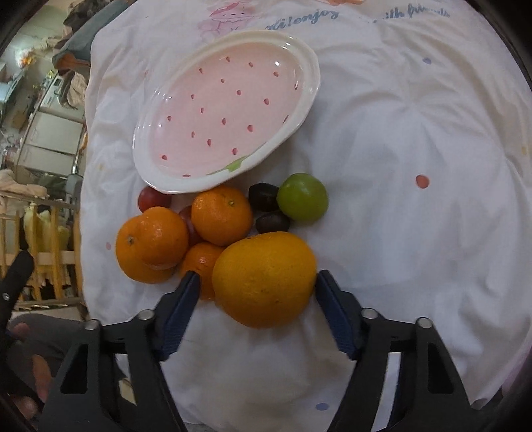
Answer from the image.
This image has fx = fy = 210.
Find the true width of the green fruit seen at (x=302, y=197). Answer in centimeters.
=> approximately 3.1 cm
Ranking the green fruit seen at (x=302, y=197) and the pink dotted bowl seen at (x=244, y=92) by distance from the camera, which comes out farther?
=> the pink dotted bowl
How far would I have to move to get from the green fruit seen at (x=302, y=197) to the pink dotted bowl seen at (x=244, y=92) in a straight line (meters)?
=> approximately 0.131 m
